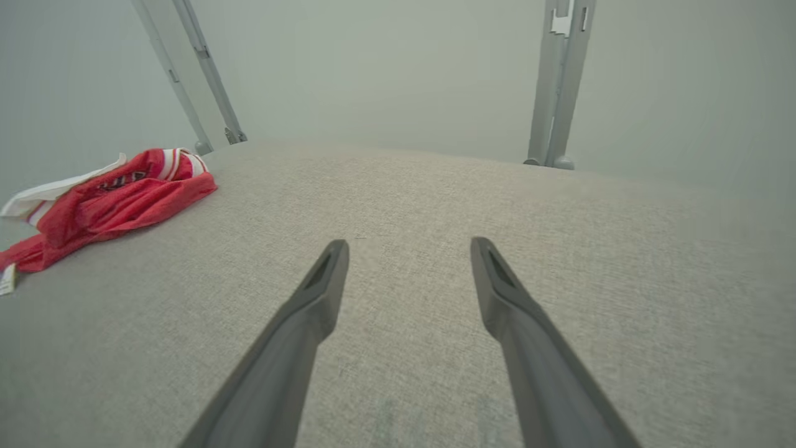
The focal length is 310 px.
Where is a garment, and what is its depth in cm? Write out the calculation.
Location: (137, 195)
Edge pixels: (86, 180), (113, 237)
Apparent size = sqrt((113 - 86)^2 + (237 - 180)^2) = 63 px
Physical size: about 6.6 cm
Distance from the camera = focal length * physical size / apparent size = 310 * 6.6 / 63 = 32.5 cm
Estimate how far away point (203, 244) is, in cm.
29.5
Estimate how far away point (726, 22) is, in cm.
40.3
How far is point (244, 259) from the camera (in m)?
0.266
